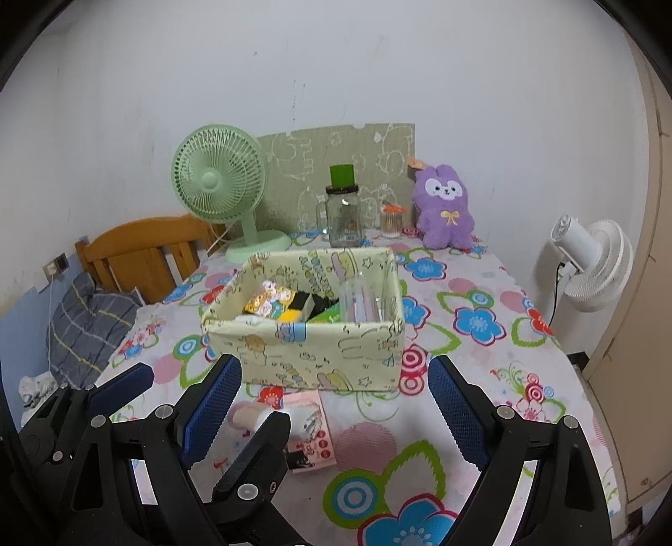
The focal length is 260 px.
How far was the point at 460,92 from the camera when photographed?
0.455 metres

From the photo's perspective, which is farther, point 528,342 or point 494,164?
point 494,164

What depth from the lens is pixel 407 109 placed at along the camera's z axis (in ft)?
1.671

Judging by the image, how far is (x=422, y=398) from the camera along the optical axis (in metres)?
0.242

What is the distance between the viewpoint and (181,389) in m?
0.274

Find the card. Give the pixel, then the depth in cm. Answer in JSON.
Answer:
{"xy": [313, 433], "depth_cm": 20.1}

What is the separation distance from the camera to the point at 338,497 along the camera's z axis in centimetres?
16.4

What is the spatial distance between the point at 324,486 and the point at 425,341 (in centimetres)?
21.3

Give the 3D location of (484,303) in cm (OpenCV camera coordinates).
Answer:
(23.9, 2.6, 36.0)

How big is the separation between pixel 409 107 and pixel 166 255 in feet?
2.985

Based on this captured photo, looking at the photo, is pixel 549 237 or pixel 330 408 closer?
pixel 330 408

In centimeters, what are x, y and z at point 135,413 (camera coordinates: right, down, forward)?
(-25.8, 16.4, 23.2)

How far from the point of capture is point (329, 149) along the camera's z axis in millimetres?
592

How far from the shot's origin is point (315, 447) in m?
0.199

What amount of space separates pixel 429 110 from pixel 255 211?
55.0 cm

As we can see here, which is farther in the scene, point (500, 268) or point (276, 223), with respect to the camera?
point (276, 223)

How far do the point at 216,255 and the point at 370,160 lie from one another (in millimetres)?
476

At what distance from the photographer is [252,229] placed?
0.602m
